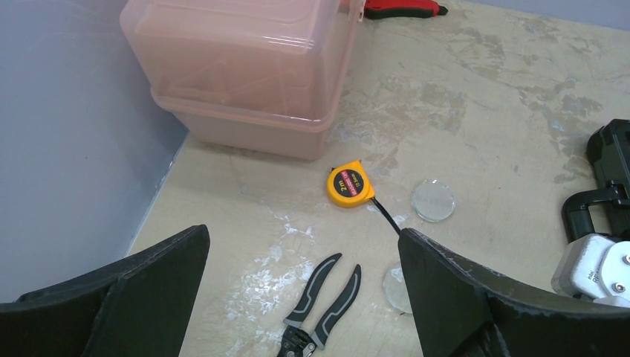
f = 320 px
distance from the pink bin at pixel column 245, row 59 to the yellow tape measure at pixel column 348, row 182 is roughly 8.1in
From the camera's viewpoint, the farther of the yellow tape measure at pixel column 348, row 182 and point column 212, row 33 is the yellow tape measure at pixel column 348, row 182.
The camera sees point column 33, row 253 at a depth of 12.5in.
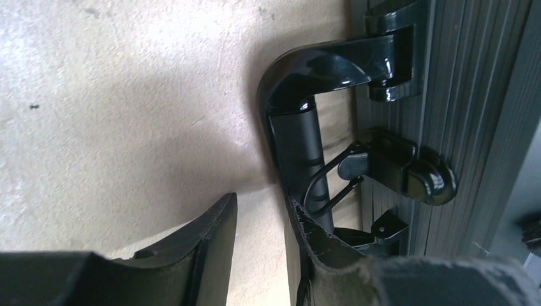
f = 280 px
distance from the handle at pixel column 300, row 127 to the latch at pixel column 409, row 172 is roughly 2.2in
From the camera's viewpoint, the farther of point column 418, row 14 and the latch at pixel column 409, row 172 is the latch at pixel column 409, row 172.
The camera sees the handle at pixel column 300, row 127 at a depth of 5.0in.
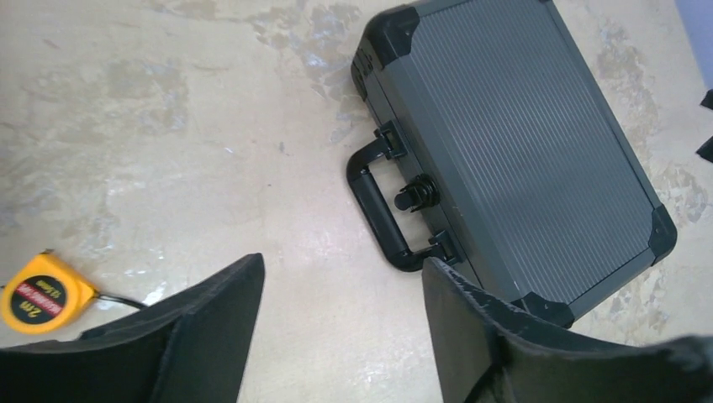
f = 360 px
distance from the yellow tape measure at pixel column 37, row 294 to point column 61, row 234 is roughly 2.2in
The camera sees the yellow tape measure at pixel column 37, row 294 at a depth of 11.9in.
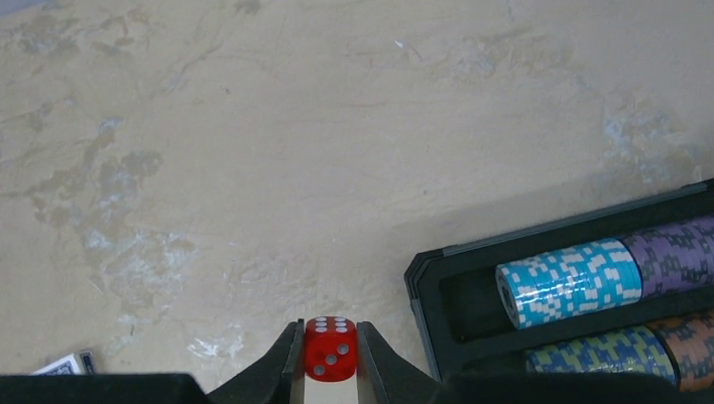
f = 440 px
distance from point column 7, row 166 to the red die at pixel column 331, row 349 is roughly 16.1in
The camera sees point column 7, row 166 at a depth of 15.0in.
